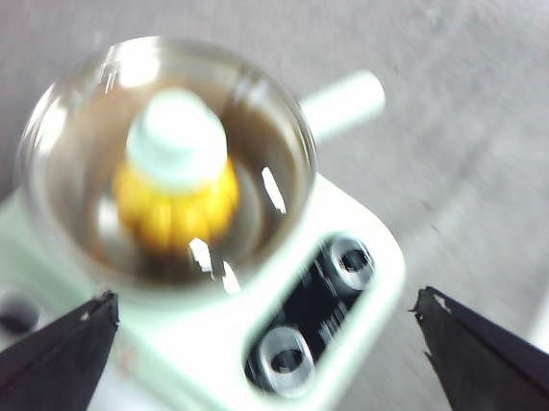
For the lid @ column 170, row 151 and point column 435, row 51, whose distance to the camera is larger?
point column 435, row 51

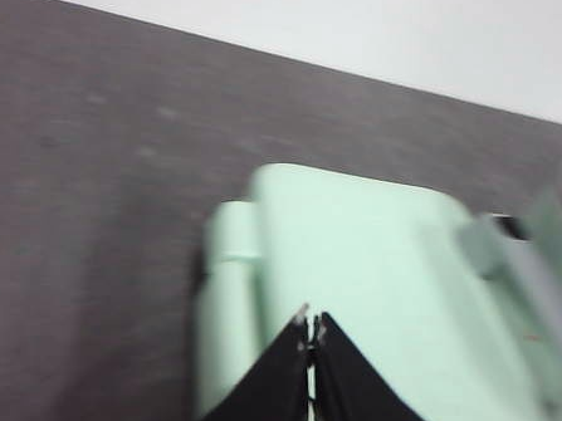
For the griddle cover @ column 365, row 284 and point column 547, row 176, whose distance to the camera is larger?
point column 547, row 176

